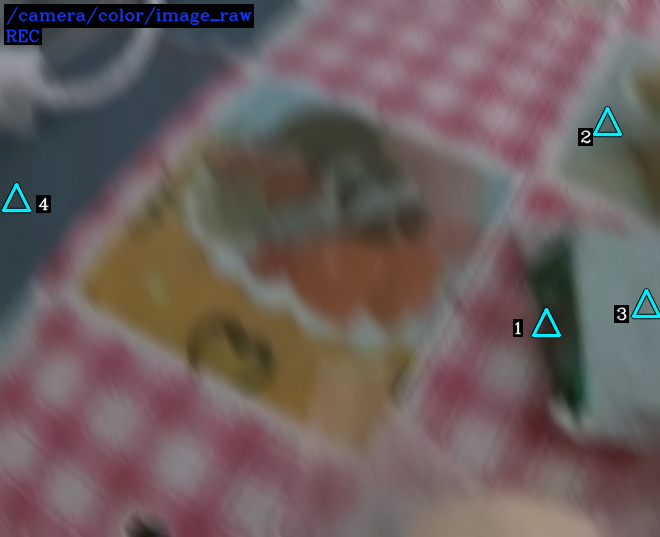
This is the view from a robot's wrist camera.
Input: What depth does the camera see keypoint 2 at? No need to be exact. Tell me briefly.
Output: Close to 24 cm.
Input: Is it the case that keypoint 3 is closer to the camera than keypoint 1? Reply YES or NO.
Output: YES.
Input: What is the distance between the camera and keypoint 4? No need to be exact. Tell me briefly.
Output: Looks like 22 cm.
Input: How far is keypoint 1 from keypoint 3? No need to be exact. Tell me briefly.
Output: Best guess: 4 cm.
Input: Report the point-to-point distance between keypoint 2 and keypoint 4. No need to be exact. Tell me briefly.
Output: Straight line: 25 cm.
